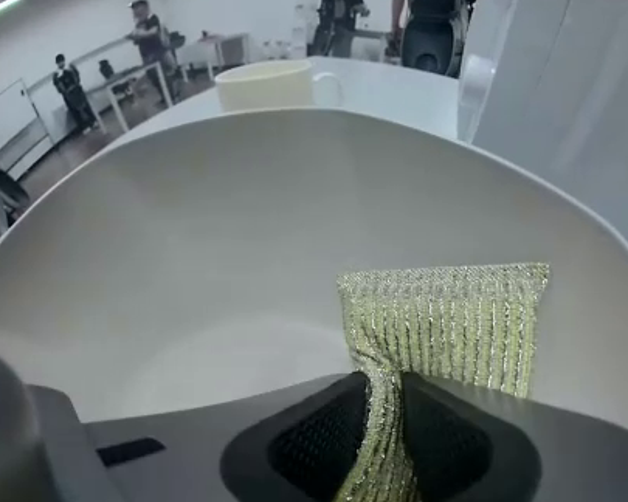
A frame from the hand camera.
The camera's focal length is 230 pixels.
* **measured depth of pixel 452,350:** 9.0 centimetres
* **more remote of pixel 560,73 and pixel 433,124:** pixel 433,124
* **distance from camera to pixel 413,296:** 10.2 centimetres
